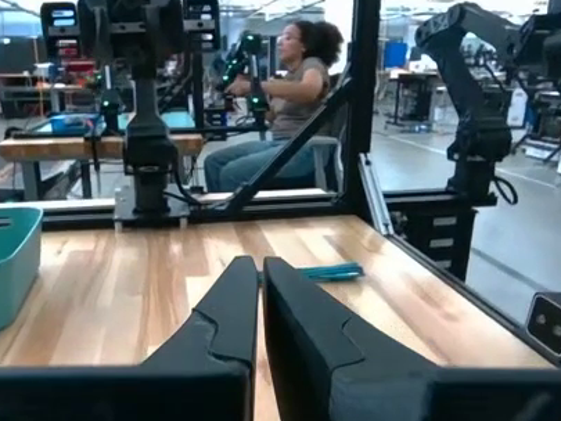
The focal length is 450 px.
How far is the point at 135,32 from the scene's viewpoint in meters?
0.457

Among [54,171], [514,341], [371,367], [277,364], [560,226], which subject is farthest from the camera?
[560,226]

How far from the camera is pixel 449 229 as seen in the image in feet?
2.780

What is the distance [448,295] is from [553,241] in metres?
2.845

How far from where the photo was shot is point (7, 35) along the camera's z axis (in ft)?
13.722

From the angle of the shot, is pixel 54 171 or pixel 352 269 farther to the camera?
pixel 54 171

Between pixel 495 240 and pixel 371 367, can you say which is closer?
pixel 371 367

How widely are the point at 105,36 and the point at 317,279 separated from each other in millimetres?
367

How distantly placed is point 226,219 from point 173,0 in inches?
15.69

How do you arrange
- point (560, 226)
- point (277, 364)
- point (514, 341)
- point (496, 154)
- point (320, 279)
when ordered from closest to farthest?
point (277, 364)
point (514, 341)
point (320, 279)
point (496, 154)
point (560, 226)

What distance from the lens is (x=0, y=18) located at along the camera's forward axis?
13.518ft

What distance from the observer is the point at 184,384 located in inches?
1.41

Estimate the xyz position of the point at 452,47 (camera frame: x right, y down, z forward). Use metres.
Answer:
(0.288, -0.276, 0.789)

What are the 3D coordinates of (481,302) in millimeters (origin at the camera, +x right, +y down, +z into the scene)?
(220, 102, 525)

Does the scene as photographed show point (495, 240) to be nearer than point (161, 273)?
No

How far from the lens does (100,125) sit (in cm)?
171.0

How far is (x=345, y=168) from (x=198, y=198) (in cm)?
26.0

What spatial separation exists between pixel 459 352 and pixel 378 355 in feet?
1.369

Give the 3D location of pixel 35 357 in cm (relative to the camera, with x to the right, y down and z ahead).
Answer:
(-22.7, 13.7, 39.3)

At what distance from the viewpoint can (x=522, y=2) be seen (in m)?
4.498

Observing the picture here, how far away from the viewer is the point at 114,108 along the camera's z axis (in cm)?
167.1

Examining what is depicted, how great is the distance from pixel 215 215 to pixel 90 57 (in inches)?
13.98

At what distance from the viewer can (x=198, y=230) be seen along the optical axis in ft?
2.355
